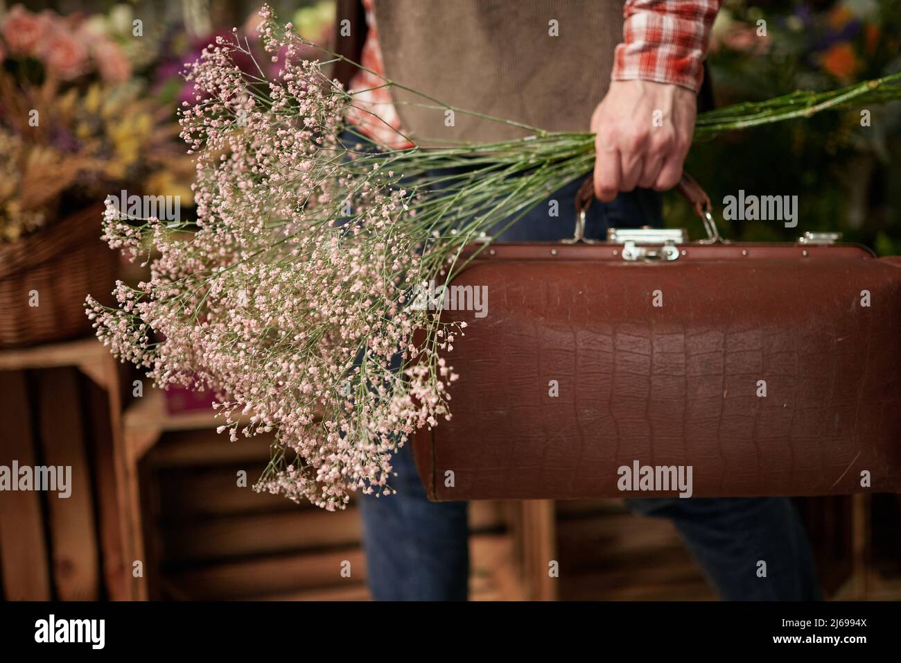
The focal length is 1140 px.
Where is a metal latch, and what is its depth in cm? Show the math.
Position in the image: (648, 243)
Opposite edges: (607, 240), (684, 243)
Size in pixels = √((684 - 607)² + (243 - 240)²) = 77 px
Real size ≈ 6.0 cm
Depth = focal length × real size / size in pixels = 1140 × 6.0 / 77 = 88.8 cm
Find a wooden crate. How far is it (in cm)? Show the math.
Position in the image: (274, 532)
Opposite edges: (144, 510), (520, 575)
Size in pixels = √((520 - 144)² + (575 - 510)²) = 382 px
Real size ≈ 49.8 cm
Depth = focal length × real size / size in pixels = 1140 × 49.8 / 382 = 148.6 cm
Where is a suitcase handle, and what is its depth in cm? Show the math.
Position in the image: (682, 186)
Opposite edges: (576, 210), (712, 207)
Size in pixels = √((712 - 576)² + (210 - 207)²) = 136 px
Real size ≈ 11.0 cm
Depth = focal length × real size / size in pixels = 1140 × 11.0 / 136 = 92.2 cm
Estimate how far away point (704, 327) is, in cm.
82.8
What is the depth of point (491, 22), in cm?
93.2
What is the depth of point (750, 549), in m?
0.986
